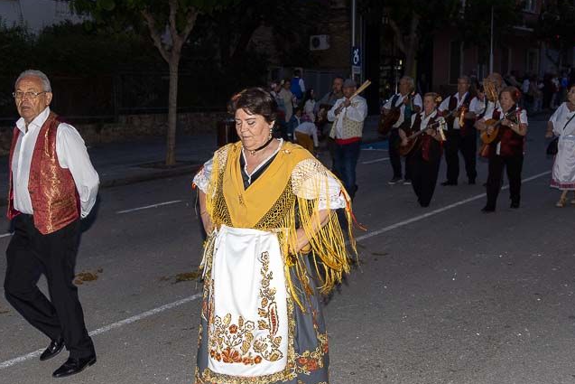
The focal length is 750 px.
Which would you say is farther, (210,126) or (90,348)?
(210,126)

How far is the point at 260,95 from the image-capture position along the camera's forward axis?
3.68 metres

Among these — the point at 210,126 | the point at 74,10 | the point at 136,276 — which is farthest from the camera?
the point at 210,126

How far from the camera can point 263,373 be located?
3663 millimetres

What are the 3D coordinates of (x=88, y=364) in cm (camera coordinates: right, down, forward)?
(-126, 109, 468)

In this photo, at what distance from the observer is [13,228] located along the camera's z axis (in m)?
4.57

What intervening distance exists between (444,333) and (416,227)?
396cm

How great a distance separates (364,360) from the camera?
486 centimetres

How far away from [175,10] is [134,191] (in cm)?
408

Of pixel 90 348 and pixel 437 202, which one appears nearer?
pixel 90 348

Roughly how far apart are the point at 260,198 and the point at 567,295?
3686 millimetres

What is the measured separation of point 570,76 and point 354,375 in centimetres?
3752

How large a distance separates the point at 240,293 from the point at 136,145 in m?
16.8

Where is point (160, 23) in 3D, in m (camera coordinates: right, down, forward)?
(-2.62, -3.47, 15.35)

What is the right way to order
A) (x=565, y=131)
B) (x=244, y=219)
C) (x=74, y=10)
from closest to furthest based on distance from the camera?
1. (x=244, y=219)
2. (x=565, y=131)
3. (x=74, y=10)

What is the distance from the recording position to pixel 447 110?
11.6m

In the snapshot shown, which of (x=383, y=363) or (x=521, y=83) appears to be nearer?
(x=383, y=363)

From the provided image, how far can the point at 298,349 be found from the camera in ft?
12.4

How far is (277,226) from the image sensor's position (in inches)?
147

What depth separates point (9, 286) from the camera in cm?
463

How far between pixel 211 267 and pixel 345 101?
7278 mm

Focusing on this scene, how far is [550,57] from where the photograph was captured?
4484 centimetres

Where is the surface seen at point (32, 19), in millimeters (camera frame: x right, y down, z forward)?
(-8016, -5433, 23158)
